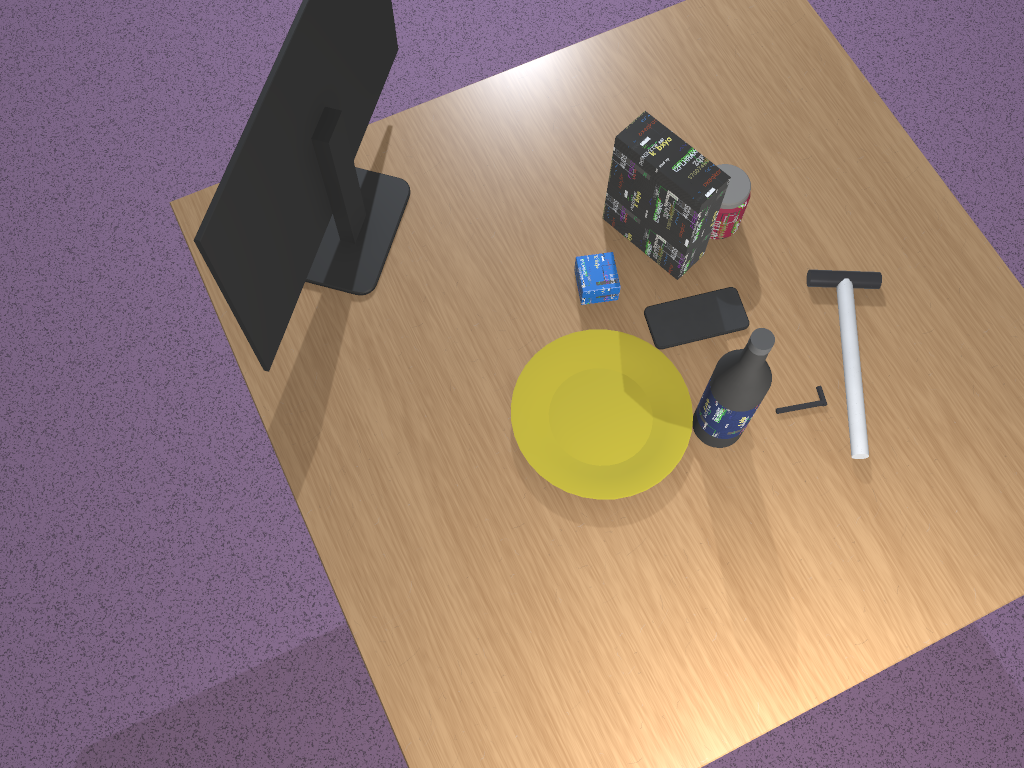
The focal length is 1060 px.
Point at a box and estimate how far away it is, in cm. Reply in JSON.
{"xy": [663, 194], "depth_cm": 151.7}
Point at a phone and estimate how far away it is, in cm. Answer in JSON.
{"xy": [696, 318], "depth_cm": 163.3}
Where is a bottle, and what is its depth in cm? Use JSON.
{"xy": [734, 391], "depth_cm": 138.2}
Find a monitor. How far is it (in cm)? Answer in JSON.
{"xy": [307, 175], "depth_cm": 145.9}
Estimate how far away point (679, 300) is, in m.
1.645
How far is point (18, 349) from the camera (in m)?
2.421
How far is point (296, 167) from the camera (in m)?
1.409
